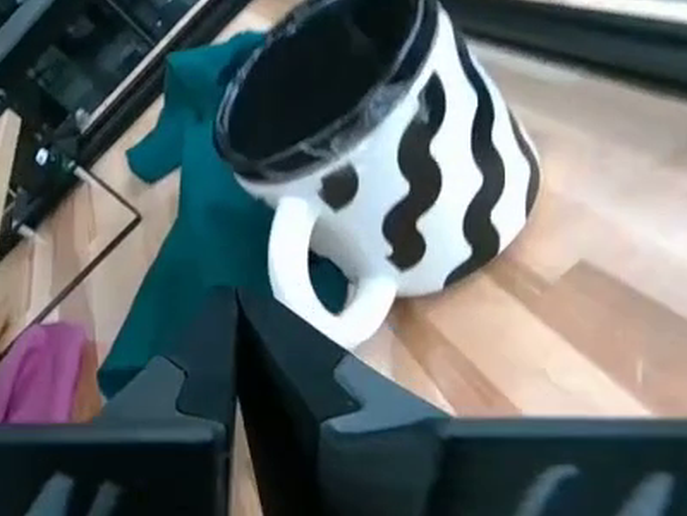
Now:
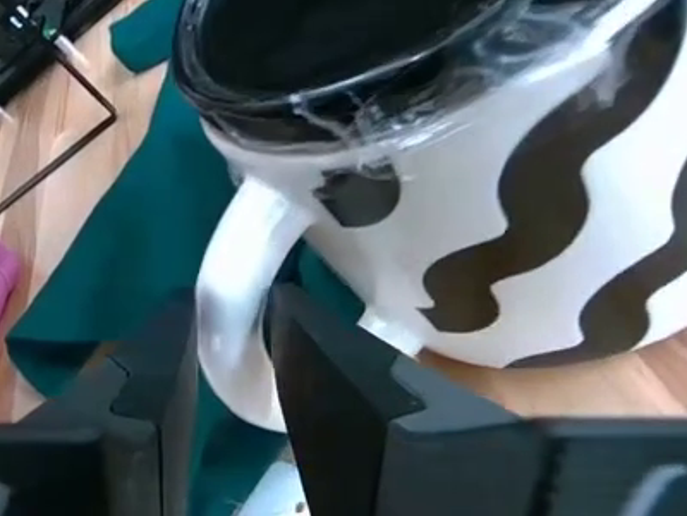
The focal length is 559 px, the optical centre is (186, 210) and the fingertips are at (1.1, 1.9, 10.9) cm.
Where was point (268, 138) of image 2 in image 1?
[291, 170]
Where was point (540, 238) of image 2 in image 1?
[426, 191]
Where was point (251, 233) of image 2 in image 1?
[292, 227]
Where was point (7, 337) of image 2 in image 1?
[98, 375]
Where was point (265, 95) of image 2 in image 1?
[284, 148]
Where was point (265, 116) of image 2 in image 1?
[286, 160]
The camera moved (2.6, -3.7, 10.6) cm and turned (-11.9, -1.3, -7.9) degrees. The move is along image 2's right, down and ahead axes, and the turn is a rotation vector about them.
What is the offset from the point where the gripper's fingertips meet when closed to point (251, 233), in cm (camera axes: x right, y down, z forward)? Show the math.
In image 1: (292, 227)
Lens distortion: small
Without the rotation = (292, 227) rotated by (11.9, 1.3, 7.9) degrees = (311, 126)
Parallax in y = 126 - 233 = -107 px
Pixels from centre = 126 - 210 = -84 px
Depth = (focal length × move down - pixels from centre × move ahead) / parallax = (559 × (-3.7) - (-84) × 10.6) / (-107) = (-2068.3 - (-890.4)) / (-107) = -1177.9 / (-107) = 11.0 cm
Right of the camera = (x - centre x) × depth / focal length = (251 - 186) × 11.0 / 559 = 1.3 cm
Down from the camera = (y - centre y) × depth / focal length = (233 - 210) × 11.0 / 559 = 0.5 cm
Offset = (right, down, depth) - fingertips = (1.3, 0.5, 11.0) - (1.1, 1.9, 10.9) = (0.2, -1.4, 0.1) cm
Between the fingers? maybe
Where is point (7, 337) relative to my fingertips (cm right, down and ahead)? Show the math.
In image 1: (98, 375)
Lens distortion: small
Without the rotation = (98, 375) rotated by (11.9, 1.3, 7.9) degrees = (101, 242)
Parallax in y = 242 - 337 = -95 px
Pixels from centre = 242 - 210 = 32 px
Depth = (focal length × move down - pixels from centre × move ahead) / parallax = (559 × (-3.7) - 32 × 10.6) / (-95) = (-2068.3 - 339.2) / (-95) = -2407.5 / (-95) = 25.3 cm
Right of the camera = (x - centre x) × depth / focal length = (7 - 186) × 25.3 / 559 = -8.1 cm
Down from the camera = (y - centre y) × depth / focal length = (337 - 210) × 25.3 / 559 = 5.7 cm
Offset = (right, down, depth) - fingertips = (-8.1, 5.7, 25.3) - (1.1, 1.9, 10.9) = (-9.2, 3.8, 14.4) cm
Between the fingers? no
